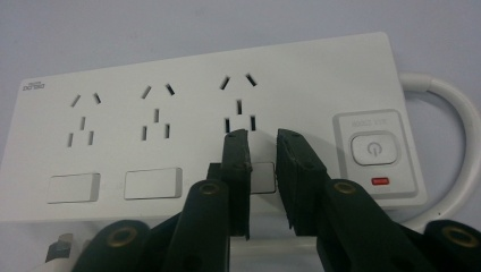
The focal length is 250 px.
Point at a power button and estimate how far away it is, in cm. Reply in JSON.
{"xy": [373, 146], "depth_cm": 10.5}
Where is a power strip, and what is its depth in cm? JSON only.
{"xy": [119, 128], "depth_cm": 13.3}
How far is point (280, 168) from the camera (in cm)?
8.6
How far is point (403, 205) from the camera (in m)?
0.100
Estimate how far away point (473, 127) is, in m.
0.118
